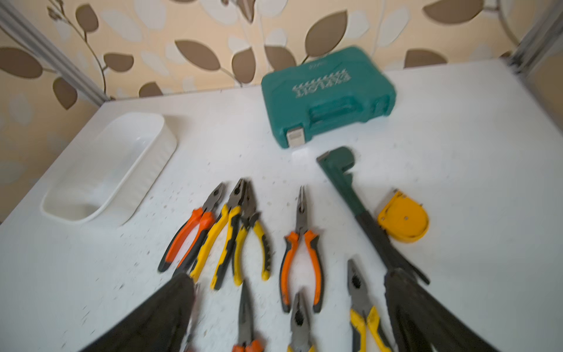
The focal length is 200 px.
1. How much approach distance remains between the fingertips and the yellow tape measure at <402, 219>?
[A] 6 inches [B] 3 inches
[A]
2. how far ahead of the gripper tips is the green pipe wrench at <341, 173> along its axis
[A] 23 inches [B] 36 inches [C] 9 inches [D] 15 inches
[C]
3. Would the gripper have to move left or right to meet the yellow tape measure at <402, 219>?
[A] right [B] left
[A]
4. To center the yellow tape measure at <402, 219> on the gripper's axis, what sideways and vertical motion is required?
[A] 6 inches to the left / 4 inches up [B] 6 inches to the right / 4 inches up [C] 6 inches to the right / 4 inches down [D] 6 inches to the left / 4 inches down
[C]
